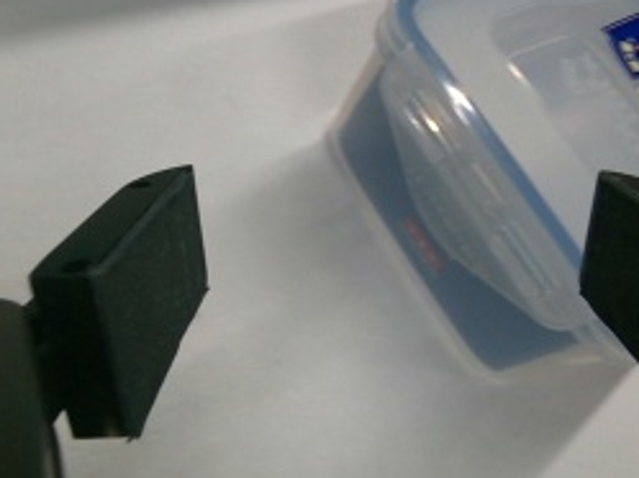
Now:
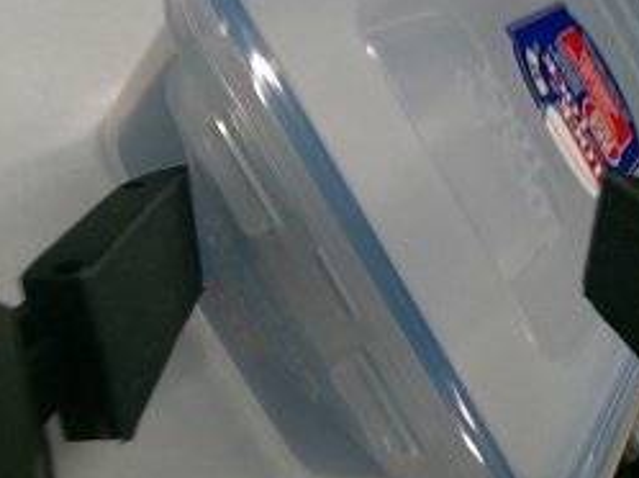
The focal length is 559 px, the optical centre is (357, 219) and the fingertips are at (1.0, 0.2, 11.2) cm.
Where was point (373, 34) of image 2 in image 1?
[503, 44]
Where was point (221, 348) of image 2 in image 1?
[412, 270]
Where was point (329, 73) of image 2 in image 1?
[480, 64]
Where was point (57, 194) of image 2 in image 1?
[304, 175]
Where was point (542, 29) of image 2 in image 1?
[637, 27]
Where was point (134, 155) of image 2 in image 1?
[354, 143]
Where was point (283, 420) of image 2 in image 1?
[463, 325]
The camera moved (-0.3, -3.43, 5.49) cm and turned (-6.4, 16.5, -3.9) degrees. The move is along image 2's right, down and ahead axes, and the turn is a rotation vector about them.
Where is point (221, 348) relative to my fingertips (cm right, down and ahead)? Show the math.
In image 1: (412, 270)
Lens distortion: small
With the camera's turn undone = (412, 270) rotated by (6.4, -16.5, 3.9) degrees = (248, 205)
Disparity in y = 205 - 348 = -143 px
Pixels from centre = 205 - 219 = -14 px
Depth = (focal length * move down - pixels from centre * move ahead) / disparity = (559 * (-3.43) - (-14) * 5.49) / (-143) = (-1917.37 - (-76.86)) / (-143) = -1840.51 / (-143) = 12.9 cm
Right of the camera = (x - centre x) * depth / focal length = (221 - 357) * 12.9 / 559 = -3.1 cm
Down from the camera = (y - centre y) * depth / focal length = (348 - 219) * 12.9 / 559 = 3.0 cm
Offset = (right, down, depth) - fingertips = (-3.1, 3.0, 12.9) - (1.0, 0.2, 11.2) = (-4.1, 2.8, 1.7) cm
Between the fingers? no
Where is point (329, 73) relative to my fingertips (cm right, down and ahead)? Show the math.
In image 1: (480, 64)
Lens distortion: small
With the camera's turn undone = (480, 64) rotated by (6.4, -16.5, 3.9) degrees = (331, 2)
Disparity in y = 2 - 73 = -71 px
Pixels from centre = 2 - 219 = -217 px
Depth = (focal length * move down - pixels from centre * move ahead) / disparity = (559 * (-3.43) - (-217) * 5.49) / (-71) = (-1917.37 - (-1191.33)) / (-71) = -726.04 / (-71) = 10.2 cm
Right of the camera = (x - centre x) * depth / focal length = (329 - 357) * 10.2 / 559 = -0.5 cm
Down from the camera = (y - centre y) * depth / focal length = (73 - 219) * 10.2 / 559 = -2.7 cm
Offset = (right, down, depth) - fingertips = (-0.5, -2.7, 10.2) - (1.0, 0.2, 11.2) = (-1.5, -2.9, -1.0) cm
Between the fingers? no
